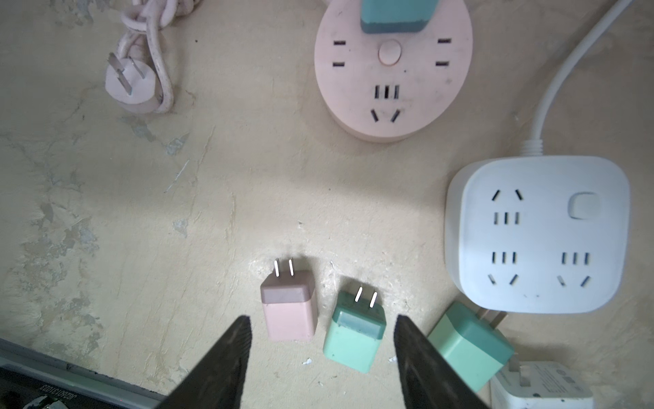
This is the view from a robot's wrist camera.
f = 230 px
Range to the white plug @ x=542, y=386? Round it.
17 cm

Guess how far the square white strip @ x=537, y=233 is from the lens. Round it.
15 cm

Does the green plug @ x=353, y=332 measure wider than 2.3 cm across? (yes/no)
Yes

Which sits further from the lens, the green plug @ x=353, y=332 or the round pink strip @ x=389, y=117?
The green plug

The square white strip @ x=537, y=233 is how far from the round pink strip @ x=389, y=117? Round it.
12 cm

